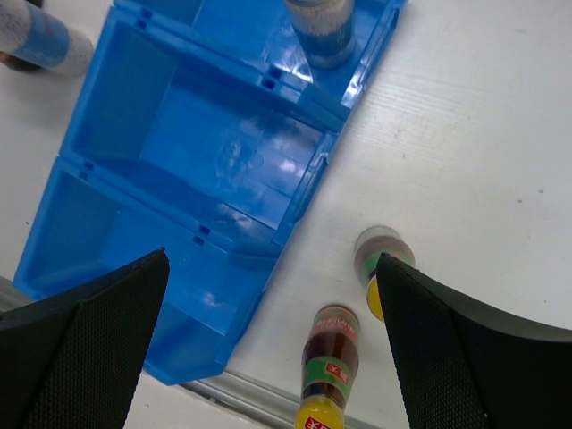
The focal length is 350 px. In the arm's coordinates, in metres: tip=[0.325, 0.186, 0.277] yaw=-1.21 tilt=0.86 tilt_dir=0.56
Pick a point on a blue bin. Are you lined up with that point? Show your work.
Blue bin: pixel (206, 129)
Where the gripper would land if it went straight down: (330, 224)
Offset right in the picture ≈ -0.153 m
Offset up in the picture ≈ 0.113 m
Picture right, in the arm's axes = (cos(yaw), sin(yaw)) = (cos(-1.21), sin(-1.21)) = (0.353, -0.936)
Picture up, in the arm's axes = (-sin(yaw), cos(yaw)) = (0.936, 0.353)
Move = offset right × picture right + offset up × picture up = -0.153 × (0.353, -0.936) + 0.113 × (0.936, 0.353) = (0.052, 0.183) m
Target = tip + move = (0.325, 0.186) + (0.052, 0.183) = (0.377, 0.369) m
Distance to move = √(0.052² + 0.183²) = 0.190 m
Lined up (within 0.02 m)? 0.190 ≥ 0.02, so no
